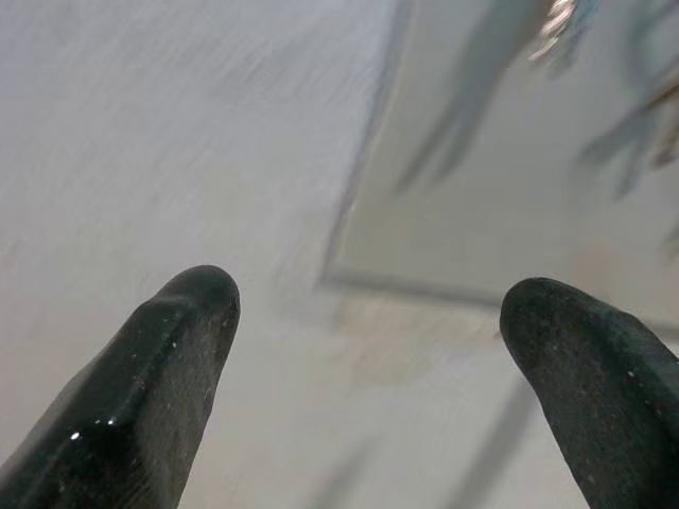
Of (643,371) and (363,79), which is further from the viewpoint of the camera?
(363,79)

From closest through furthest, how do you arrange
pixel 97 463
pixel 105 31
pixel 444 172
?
pixel 97 463, pixel 105 31, pixel 444 172

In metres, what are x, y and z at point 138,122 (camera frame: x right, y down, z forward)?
(-0.072, -0.045, 0.149)

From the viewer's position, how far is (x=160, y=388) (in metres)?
0.062

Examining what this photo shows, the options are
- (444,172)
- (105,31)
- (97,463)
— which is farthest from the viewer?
(444,172)

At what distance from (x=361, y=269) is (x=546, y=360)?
4.30 inches

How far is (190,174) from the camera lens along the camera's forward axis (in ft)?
0.523

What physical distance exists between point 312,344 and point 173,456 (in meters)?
0.135

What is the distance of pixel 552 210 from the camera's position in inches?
7.40

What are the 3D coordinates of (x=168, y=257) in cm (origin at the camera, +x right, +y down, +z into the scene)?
(-7.0, 0.2, 17.1)

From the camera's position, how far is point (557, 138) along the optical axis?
17.3 centimetres

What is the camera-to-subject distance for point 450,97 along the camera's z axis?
0.160 metres

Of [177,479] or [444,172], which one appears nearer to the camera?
[177,479]

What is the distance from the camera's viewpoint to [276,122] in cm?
15.7

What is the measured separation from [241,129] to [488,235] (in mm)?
113

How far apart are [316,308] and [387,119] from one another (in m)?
0.087

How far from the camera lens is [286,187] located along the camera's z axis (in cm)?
16.8

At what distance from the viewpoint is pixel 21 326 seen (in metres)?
0.173

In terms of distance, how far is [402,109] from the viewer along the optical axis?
16.0 cm

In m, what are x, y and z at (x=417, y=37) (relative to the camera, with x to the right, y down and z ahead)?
(0.026, -0.075, 0.150)

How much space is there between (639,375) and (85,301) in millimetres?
185

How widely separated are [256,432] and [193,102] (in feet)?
0.525

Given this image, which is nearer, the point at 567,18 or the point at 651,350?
the point at 651,350
